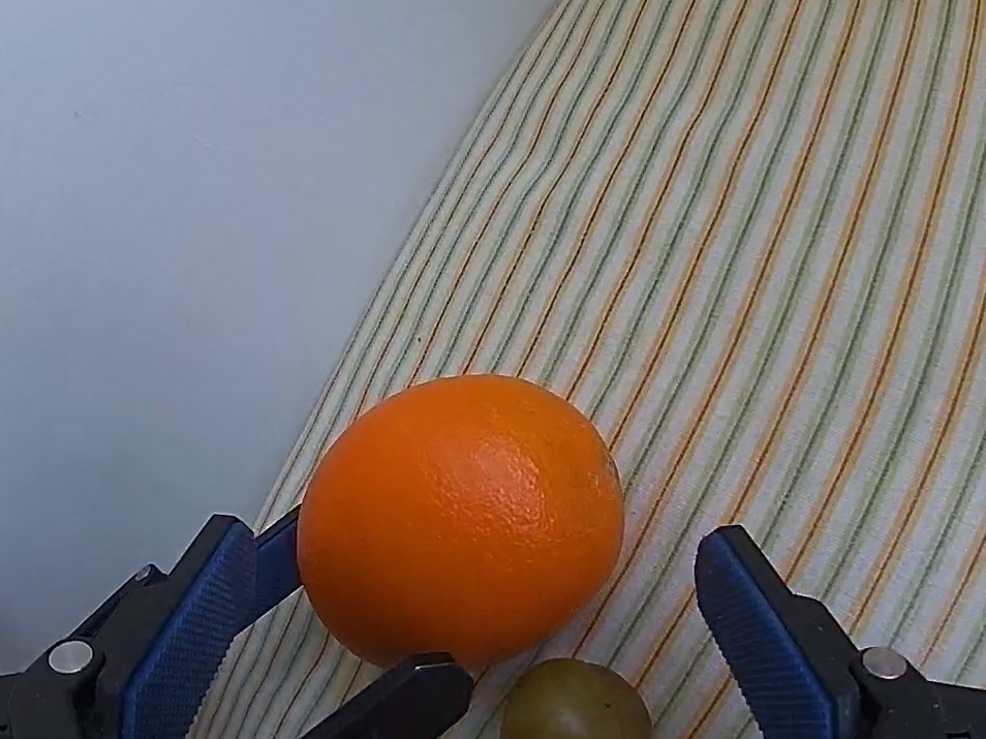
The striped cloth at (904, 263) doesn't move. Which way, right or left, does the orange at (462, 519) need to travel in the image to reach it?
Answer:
Right
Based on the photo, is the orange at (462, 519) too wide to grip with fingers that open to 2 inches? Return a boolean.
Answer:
True
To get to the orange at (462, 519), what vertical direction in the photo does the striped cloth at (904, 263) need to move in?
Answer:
Down
